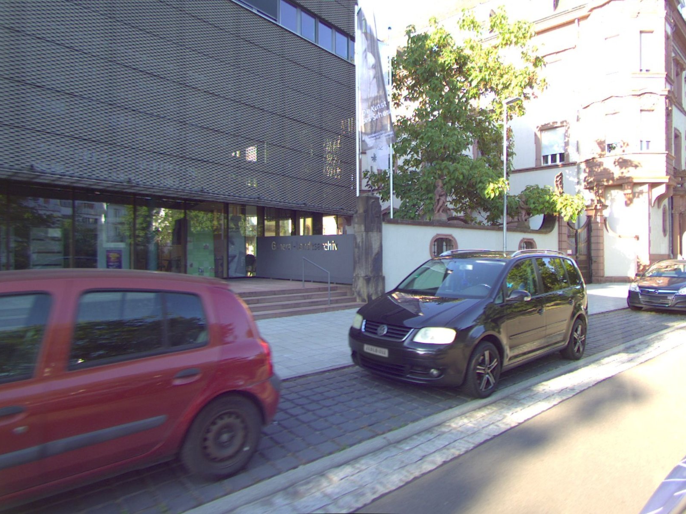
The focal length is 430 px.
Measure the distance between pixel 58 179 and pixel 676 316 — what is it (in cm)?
1565

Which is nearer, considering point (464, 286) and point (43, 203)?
point (464, 286)

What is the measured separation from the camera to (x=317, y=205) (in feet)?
51.7

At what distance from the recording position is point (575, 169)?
81.1 ft

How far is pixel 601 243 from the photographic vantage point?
21.9m

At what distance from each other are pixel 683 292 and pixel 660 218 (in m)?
15.4

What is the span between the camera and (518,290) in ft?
16.6

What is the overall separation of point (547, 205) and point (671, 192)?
10974mm

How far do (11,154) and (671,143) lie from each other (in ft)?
95.9

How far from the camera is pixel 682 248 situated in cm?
2532

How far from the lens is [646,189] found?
883 inches

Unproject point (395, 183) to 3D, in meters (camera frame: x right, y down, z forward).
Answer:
(2.33, -3.10, 18.72)

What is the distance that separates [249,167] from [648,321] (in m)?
13.1

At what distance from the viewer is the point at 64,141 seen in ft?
35.5

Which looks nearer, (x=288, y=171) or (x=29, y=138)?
(x=29, y=138)

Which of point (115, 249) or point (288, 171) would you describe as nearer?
point (115, 249)

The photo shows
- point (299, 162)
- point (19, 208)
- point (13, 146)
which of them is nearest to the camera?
point (13, 146)

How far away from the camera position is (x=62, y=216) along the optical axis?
20.5 m

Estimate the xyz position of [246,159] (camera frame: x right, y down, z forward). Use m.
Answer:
(-3.37, -3.26, 14.87)

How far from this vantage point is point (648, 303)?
1173cm

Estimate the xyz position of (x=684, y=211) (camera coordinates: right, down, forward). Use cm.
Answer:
(2214, -284, 2722)

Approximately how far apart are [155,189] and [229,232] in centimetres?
417

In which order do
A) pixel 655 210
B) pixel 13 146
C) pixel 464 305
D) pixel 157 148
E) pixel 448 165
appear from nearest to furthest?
pixel 464 305 < pixel 13 146 < pixel 157 148 < pixel 448 165 < pixel 655 210
